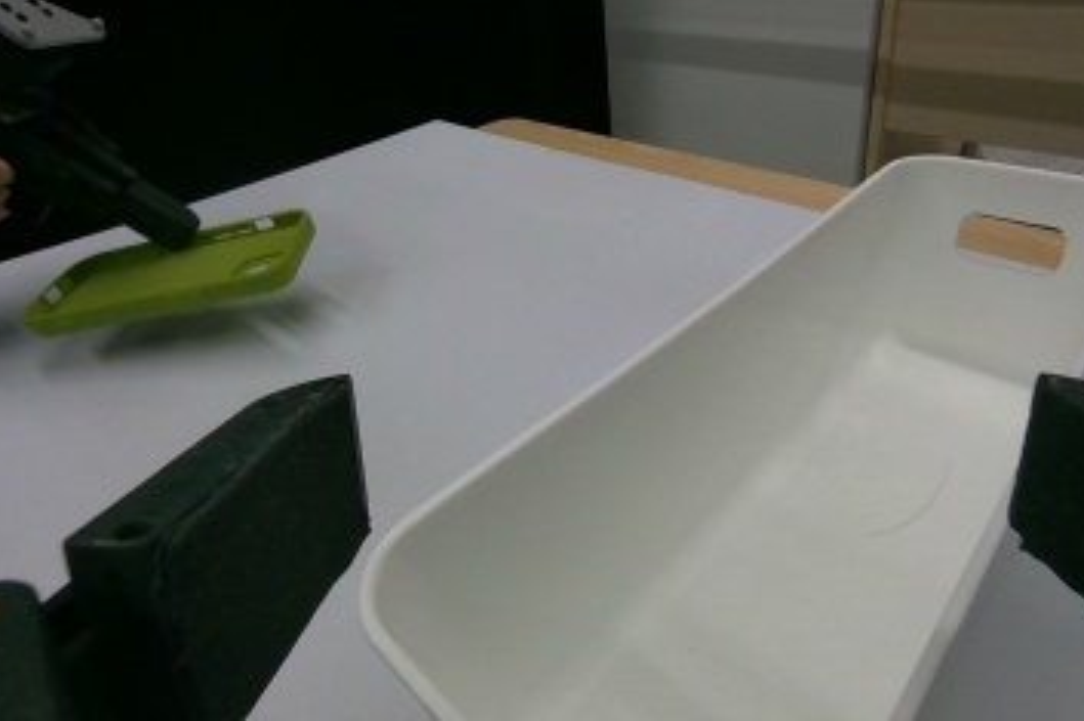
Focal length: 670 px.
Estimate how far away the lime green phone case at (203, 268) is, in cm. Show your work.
Actual size ≈ 15.8 cm
Edge pixels: (26, 310), (310, 243)
Size in the image = √((310 − 26)² + (310 − 243)²) = 292 px
Depth = focal length × actual size / size in the image = 670 × 15.8 / 292 = 36.3 cm
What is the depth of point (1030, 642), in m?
0.20
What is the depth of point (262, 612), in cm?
6.9
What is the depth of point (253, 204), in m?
0.58
